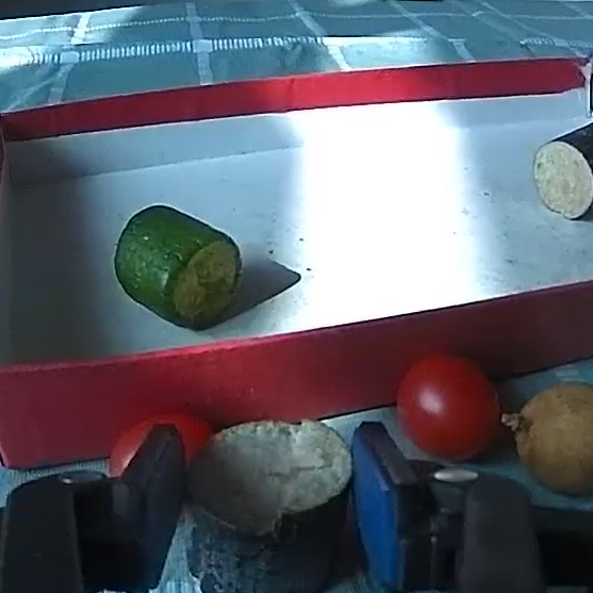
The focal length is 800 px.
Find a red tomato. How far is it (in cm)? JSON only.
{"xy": [450, 409], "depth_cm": 19.0}
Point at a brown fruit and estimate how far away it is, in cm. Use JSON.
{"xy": [569, 432], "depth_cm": 17.8}
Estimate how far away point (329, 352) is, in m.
0.197
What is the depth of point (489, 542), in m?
0.084
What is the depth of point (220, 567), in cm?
14.5
